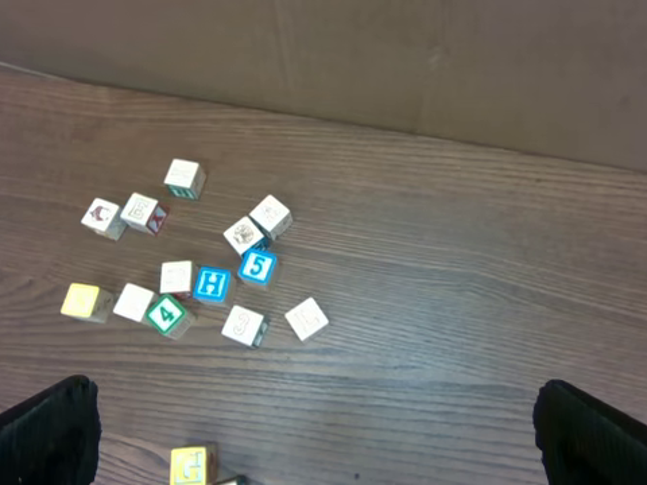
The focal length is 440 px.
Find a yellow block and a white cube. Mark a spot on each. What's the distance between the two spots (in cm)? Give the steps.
Yellow block: at (80, 302), depth ≈ 41.7 cm
White cube: at (101, 220), depth ≈ 45.0 cm
Difference across the image ≈ 8.1 cm
Depth difference = 45.0 - 41.7 = 3.3 cm
Distance = √(difference across the image² + depth difference²) = √(8.1² + 3.3²) = 8.7 cm
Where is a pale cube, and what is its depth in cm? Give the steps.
Pixel: (244, 328)
Edge pixels: (228, 318), (263, 334)
Span in pixels = √((263 - 228)² + (334 - 318)²) = 38 px
Actual span ≈ 3.5 cm
Distance from the camera = focal length · actual span / span in pixels = 440 · 3.5 / 38 = 40.5 cm
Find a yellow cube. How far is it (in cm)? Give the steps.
Pixel: (193, 458)
Edge pixels: (171, 464), (216, 464)
Span in pixels = 216 - 171 = 45 px
Actual span ≈ 3.6 cm
Distance from the camera = focal length · actual span / span in pixels = 440 · 3.6 / 45 = 35.2 cm
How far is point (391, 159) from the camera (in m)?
0.492
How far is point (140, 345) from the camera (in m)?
0.429
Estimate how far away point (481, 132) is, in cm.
47.4
